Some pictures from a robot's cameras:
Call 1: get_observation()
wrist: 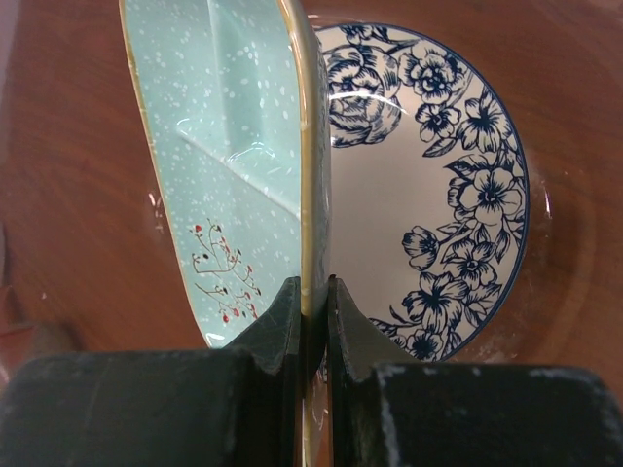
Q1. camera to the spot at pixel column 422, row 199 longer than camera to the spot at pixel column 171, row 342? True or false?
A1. False

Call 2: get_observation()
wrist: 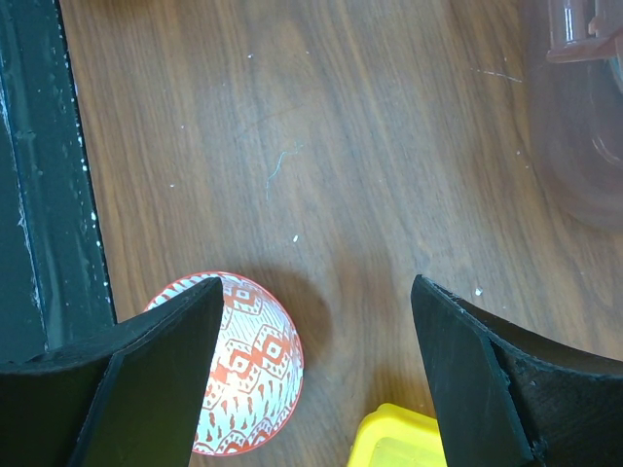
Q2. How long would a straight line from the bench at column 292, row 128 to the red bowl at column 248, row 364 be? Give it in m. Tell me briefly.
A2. Looks like 0.184 metres.

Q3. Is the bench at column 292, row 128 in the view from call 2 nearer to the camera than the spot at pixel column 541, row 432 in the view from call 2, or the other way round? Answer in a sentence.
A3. It looks like the spot at pixel column 541, row 432 in the view from call 2 is nearer.

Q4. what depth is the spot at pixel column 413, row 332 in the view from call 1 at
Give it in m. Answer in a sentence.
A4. That's 0.224 metres.

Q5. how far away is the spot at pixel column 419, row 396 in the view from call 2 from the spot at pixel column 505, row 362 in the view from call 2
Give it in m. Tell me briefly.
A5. approx 0.228 metres

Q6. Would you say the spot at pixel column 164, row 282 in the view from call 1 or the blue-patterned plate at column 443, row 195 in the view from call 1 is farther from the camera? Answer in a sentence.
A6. The spot at pixel column 164, row 282 in the view from call 1 is the farther one.

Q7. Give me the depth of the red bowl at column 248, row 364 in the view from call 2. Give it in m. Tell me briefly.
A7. 0.288 metres, roughly.

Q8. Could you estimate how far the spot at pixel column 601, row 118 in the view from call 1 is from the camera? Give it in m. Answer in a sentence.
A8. It's 0.214 metres away.

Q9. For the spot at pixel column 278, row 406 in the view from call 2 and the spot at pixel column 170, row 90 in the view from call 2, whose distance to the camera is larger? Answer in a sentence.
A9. The more distant is the spot at pixel column 170, row 90 in the view from call 2.

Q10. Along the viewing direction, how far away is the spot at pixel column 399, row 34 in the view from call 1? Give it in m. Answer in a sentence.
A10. It's roughly 0.208 metres from the lens.

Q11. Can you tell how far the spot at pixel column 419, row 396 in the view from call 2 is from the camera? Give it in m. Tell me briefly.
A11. 0.281 metres.

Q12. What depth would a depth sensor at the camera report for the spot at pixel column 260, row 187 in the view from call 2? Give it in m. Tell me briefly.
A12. Maybe 0.301 metres.

